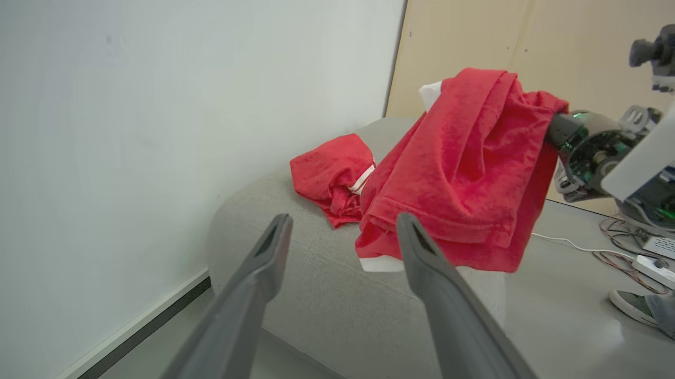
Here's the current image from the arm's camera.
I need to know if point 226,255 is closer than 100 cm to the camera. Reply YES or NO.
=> YES
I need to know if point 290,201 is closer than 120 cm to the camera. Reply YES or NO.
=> YES
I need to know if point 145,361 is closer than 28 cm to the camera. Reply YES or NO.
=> NO
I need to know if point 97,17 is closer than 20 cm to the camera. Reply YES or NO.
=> NO
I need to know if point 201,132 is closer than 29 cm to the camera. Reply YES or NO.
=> NO
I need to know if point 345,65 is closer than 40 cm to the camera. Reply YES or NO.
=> NO
